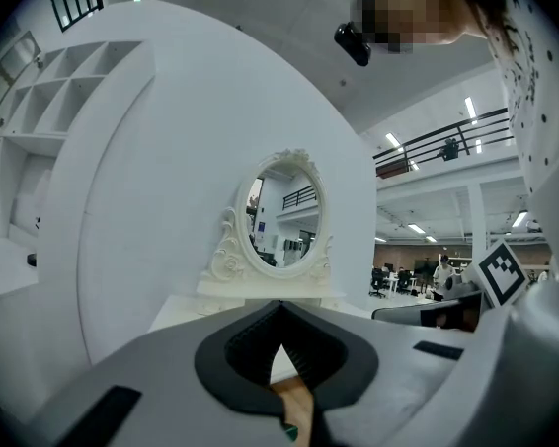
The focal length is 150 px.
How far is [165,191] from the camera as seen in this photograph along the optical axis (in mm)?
567

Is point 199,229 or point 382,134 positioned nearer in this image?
point 199,229

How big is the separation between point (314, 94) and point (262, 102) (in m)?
0.57

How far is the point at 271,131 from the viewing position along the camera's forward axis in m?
0.81

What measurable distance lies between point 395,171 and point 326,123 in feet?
10.08

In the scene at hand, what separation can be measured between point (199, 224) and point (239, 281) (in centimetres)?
31.0

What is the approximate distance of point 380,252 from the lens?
18.339 feet

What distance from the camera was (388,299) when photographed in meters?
4.17

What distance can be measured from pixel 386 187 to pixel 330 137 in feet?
9.57

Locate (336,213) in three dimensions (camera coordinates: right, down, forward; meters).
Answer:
(0.382, -0.068, 0.968)

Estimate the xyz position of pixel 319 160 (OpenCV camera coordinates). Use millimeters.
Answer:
(269, -430, 953)

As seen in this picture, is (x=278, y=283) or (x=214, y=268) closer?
(x=214, y=268)

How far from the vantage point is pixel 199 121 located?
64.3 centimetres

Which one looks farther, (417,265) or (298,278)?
(417,265)

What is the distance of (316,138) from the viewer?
0.97 metres

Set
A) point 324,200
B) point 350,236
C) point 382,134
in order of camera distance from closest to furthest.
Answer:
point 324,200, point 350,236, point 382,134

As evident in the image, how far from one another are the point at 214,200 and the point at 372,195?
1.29 m

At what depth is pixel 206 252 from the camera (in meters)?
0.62

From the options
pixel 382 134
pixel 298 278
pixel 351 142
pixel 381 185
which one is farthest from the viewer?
pixel 382 134

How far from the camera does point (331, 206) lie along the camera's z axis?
0.95 metres

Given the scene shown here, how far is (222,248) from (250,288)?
21.2 cm

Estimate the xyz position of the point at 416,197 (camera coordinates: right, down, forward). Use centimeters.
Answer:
(291.8, -57.4, 251.2)

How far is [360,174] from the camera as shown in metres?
1.17
